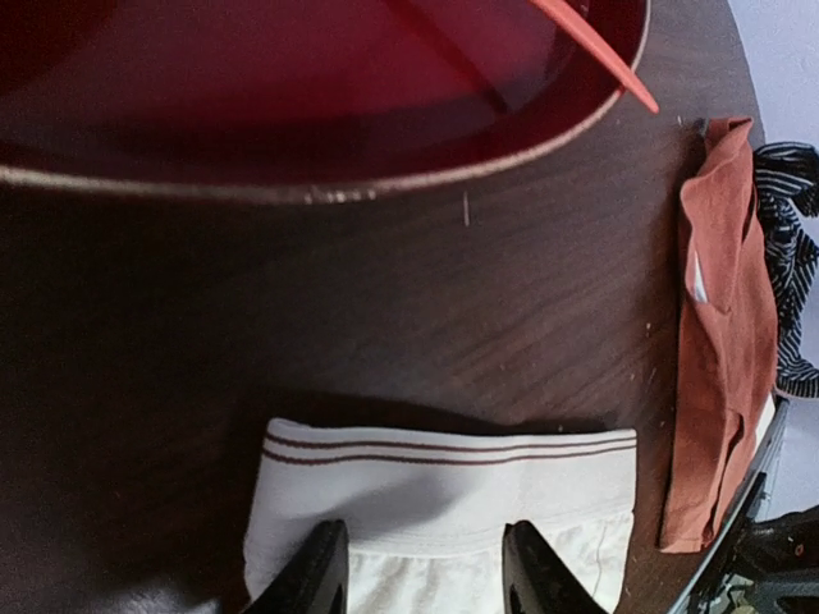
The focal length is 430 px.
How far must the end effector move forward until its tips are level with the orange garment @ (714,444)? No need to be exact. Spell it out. eighty-five millimetres
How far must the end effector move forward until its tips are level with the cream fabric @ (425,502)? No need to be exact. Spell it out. thirteen millimetres
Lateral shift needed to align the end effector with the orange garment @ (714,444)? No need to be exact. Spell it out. one hundred fifty-eight millimetres to the right
